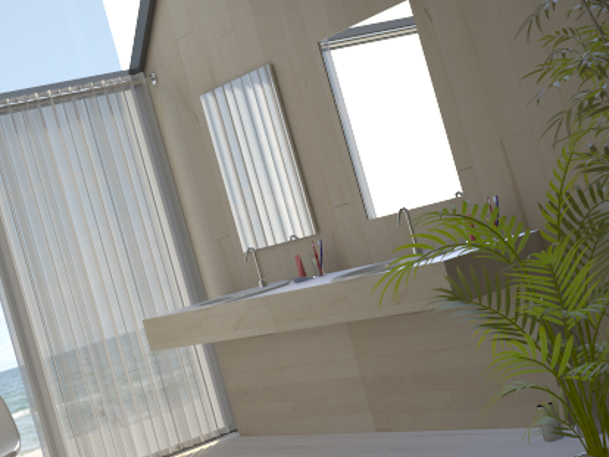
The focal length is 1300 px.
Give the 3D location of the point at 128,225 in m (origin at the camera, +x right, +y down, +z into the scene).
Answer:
(-0.96, -0.02, 7.07)

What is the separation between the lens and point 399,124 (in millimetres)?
5834

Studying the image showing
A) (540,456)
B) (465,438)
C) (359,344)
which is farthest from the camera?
(359,344)

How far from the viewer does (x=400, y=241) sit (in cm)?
600

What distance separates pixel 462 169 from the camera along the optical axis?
559 cm

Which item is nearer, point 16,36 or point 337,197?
point 337,197

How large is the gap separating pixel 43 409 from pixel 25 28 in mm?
11337

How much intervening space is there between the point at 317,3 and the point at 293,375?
1.88 m

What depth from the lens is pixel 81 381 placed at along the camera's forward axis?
6766mm

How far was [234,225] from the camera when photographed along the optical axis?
701cm

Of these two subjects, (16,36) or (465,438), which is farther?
(16,36)

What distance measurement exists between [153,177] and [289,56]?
1297mm

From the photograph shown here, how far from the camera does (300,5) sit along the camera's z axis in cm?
617

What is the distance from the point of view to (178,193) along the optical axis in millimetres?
7381

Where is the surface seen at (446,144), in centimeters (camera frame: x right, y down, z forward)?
(60, -36, 564)

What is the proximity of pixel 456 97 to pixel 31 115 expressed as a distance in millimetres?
2439

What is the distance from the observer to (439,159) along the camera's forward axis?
5691 millimetres

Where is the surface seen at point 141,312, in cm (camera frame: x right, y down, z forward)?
(-88, 46, 703)

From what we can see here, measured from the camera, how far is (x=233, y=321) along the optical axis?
625 cm

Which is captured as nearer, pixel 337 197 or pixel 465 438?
pixel 465 438

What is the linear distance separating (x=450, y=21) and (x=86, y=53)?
40.8 feet

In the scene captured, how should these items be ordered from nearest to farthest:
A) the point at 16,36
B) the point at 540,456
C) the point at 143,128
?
the point at 540,456, the point at 143,128, the point at 16,36

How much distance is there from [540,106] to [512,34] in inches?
12.0
